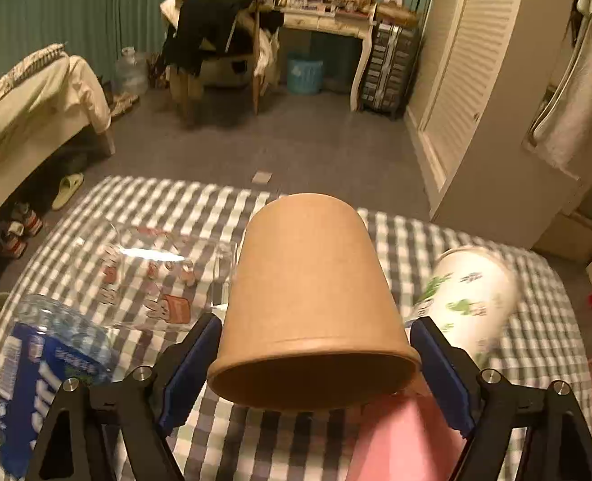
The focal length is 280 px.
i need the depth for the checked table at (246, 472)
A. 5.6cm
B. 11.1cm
B. 11.1cm
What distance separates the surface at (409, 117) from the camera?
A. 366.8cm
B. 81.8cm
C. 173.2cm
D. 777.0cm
C. 173.2cm
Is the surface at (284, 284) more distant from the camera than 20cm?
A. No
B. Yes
A. No
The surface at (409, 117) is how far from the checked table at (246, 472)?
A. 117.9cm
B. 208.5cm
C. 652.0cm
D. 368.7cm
B. 208.5cm
